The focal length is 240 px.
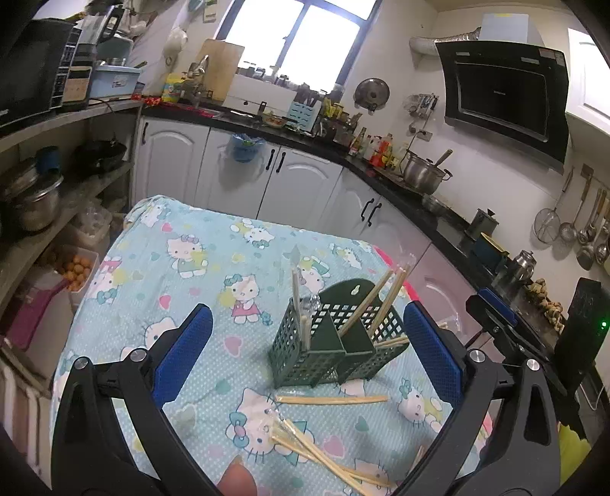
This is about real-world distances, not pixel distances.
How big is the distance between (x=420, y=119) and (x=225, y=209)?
159.6cm

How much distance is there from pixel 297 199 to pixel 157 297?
3.917 feet

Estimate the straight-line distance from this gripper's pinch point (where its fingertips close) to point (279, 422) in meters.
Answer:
0.23

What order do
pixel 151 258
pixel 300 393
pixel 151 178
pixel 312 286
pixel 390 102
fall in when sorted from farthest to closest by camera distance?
1. pixel 390 102
2. pixel 151 178
3. pixel 312 286
4. pixel 151 258
5. pixel 300 393

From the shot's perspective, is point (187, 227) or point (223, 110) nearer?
point (187, 227)

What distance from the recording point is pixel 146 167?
1.08 m

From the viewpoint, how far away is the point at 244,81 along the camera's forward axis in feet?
4.60

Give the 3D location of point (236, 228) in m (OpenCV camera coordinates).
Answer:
(-0.175, -0.038, 0.593)

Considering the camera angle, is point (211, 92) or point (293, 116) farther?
point (293, 116)

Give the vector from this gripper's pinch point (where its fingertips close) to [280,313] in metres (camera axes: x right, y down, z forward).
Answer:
(-0.044, 0.091, 0.279)

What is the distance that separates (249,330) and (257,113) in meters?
1.65

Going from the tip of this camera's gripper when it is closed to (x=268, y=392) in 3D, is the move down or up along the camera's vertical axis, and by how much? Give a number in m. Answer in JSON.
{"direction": "down", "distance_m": 0.171}

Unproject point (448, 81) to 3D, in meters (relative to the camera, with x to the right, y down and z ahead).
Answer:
(0.910, -1.022, 1.004)

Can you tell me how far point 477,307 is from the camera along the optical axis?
0.504 ft

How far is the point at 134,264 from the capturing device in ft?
1.16

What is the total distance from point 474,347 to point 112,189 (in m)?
1.79

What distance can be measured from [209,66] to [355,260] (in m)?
1.63

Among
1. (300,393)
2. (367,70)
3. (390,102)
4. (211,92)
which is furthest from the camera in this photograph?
(390,102)

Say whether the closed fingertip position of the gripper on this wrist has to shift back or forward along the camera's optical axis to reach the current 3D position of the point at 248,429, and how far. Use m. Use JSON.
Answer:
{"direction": "forward", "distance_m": 0.087}

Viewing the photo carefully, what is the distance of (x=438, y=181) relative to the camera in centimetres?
108.4

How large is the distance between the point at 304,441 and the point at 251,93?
1.89 metres

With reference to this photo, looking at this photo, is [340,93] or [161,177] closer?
[161,177]

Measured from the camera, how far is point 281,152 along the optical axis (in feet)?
4.11

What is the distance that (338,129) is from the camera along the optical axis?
5.442 ft

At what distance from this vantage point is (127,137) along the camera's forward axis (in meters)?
0.92

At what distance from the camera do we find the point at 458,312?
58.5 cm

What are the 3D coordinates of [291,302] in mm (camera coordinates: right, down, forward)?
(-16, 72, 278)
